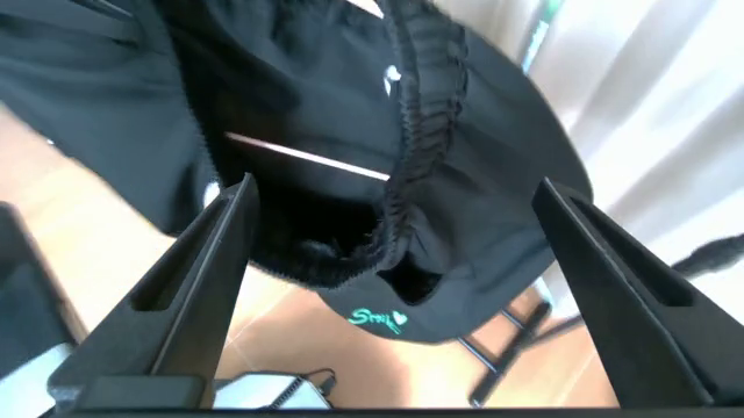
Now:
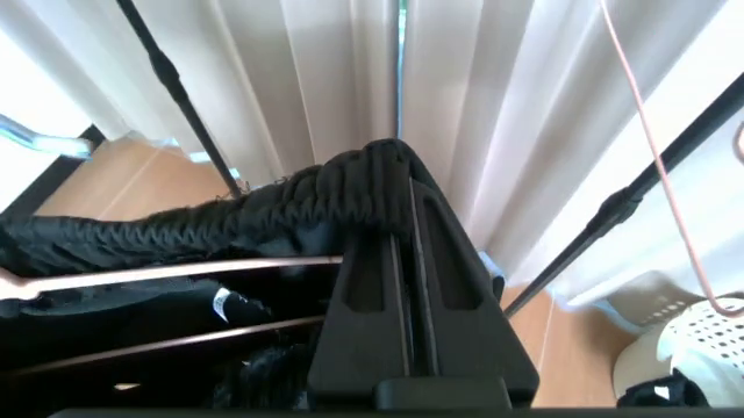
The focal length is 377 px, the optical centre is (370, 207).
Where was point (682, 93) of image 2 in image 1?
out of view
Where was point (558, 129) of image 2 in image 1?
[676, 163]
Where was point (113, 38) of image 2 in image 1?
out of view
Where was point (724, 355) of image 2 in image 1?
out of view
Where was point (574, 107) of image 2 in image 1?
[705, 144]
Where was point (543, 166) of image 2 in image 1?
[642, 198]
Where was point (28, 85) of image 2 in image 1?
out of view
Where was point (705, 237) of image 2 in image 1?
out of view
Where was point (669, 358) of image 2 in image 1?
out of view
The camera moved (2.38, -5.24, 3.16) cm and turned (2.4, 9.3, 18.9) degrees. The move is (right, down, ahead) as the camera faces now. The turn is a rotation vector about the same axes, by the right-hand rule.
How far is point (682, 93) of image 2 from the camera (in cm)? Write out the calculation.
Match in image 1: out of view, so can't triangulate
Depth by eye ≈ 50.6 cm
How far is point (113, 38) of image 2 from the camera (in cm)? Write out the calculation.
Match in image 1: out of view, so can't triangulate
Depth by eye ≈ 107.1 cm
